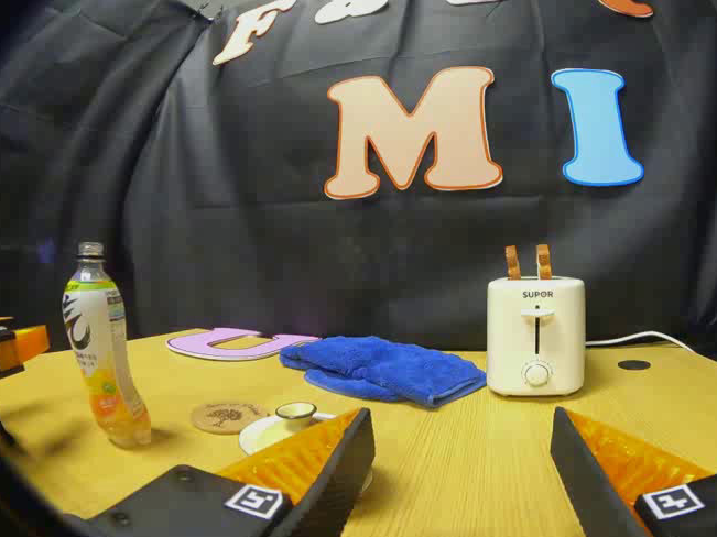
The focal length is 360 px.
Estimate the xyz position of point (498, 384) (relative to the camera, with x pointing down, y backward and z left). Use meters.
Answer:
(0.174, -0.402, -0.172)

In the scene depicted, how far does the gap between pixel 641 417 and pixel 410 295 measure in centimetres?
54.9

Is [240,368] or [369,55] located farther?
[369,55]

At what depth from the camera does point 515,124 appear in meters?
0.608

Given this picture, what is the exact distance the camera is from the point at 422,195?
0.705 m

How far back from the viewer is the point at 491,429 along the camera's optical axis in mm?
316

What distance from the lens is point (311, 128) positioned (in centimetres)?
81.7

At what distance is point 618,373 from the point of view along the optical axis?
402 millimetres

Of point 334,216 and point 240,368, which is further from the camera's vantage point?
point 334,216

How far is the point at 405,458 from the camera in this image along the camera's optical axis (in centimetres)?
28.0

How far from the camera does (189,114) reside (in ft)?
3.422

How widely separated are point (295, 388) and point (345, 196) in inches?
18.67

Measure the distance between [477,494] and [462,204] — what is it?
1.959 ft

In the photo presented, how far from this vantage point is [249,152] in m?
0.925

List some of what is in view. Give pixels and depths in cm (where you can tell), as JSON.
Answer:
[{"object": "white toaster", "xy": [536, 333], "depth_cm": 36.7}, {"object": "round brown coaster", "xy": [229, 417], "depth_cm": 35.7}, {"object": "folded blue cloth", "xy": [382, 370], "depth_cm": 47.6}, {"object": "bottle", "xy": [105, 353]}, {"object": "teacup", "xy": [295, 411], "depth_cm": 21.8}]

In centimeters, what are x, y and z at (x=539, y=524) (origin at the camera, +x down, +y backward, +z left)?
(19.6, -15.0, -9.8)

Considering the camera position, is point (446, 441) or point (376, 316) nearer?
point (446, 441)

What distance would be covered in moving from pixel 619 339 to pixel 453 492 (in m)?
0.558
